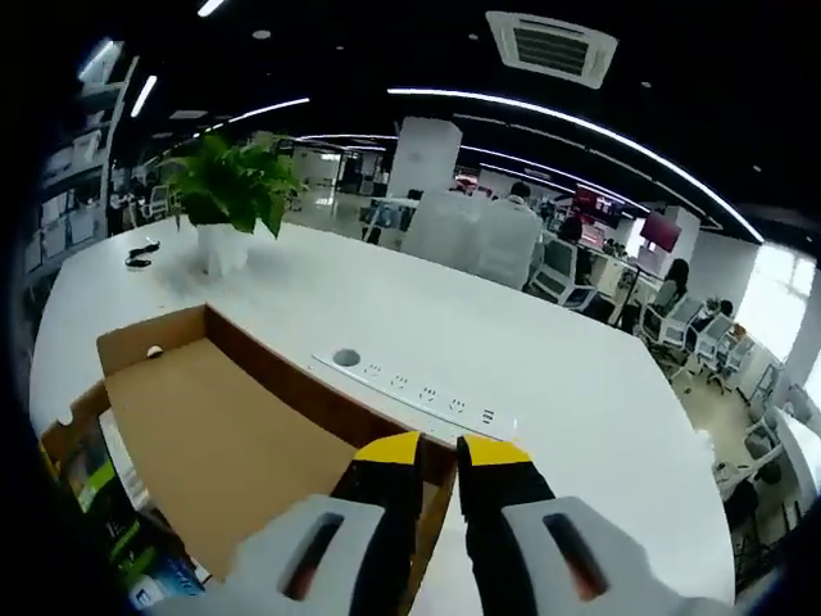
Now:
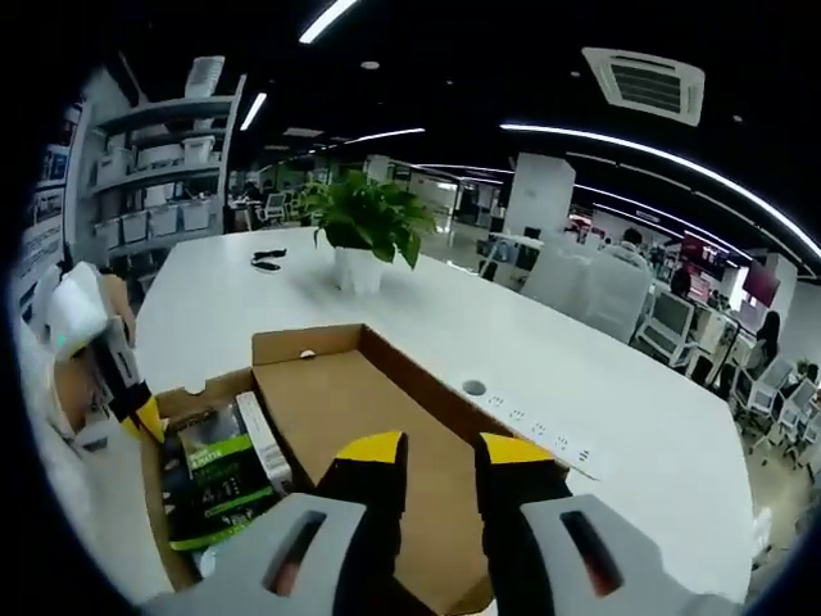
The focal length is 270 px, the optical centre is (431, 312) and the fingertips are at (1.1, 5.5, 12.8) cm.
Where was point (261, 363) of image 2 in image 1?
[110, 372]
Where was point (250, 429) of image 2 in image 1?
[112, 454]
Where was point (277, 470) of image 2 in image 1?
[140, 498]
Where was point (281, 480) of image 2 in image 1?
[150, 509]
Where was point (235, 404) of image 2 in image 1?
[99, 427]
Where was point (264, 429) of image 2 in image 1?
[123, 451]
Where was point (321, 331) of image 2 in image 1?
[163, 321]
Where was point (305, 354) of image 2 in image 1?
[152, 352]
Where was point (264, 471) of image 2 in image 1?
[130, 502]
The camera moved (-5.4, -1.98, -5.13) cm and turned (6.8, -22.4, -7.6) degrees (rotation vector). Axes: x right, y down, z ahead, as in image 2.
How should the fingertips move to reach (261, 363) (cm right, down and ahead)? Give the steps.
Same point in image 1: (110, 372)
Lens distortion: too large to triangulate
Depth ≈ 25.7 cm
Right of the camera ≈ -19.3 cm
Down from the camera ≈ 5.8 cm
Offset = (right, down, depth) - fingertips = (-19.3, 5.8, 25.7) - (1.1, 5.5, 12.8) = (-20.4, 0.3, 12.9) cm
If I closed now, would that point be between the fingertips? no
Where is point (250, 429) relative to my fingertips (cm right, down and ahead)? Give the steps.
Same point in image 1: (112, 454)
Lens distortion: too large to triangulate
Depth ≈ 20.1 cm
Right of the camera ≈ -17.6 cm
Down from the camera ≈ 11.3 cm
Offset = (right, down, depth) - fingertips = (-17.6, 11.3, 20.1) - (1.1, 5.5, 12.8) = (-18.7, 5.8, 7.3) cm
If I closed now, would that point be between the fingertips? no
